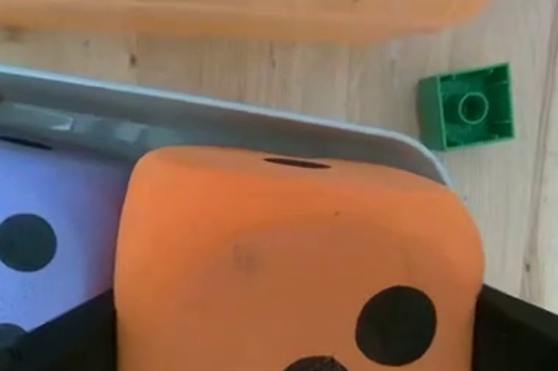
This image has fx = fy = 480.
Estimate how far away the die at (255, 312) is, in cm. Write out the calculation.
True size ~ 6.7 cm
Edge pixels: (117, 309), (473, 319)
Size in the image = sqrt((473 - 117)**2 + (319 - 309)**2) = 356 px
Depth = focal length * true size / size in the image = 480 * 6.7 / 356 = 9.0 cm
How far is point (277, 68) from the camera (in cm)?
20.6
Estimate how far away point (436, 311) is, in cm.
9.0
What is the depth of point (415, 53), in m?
0.210
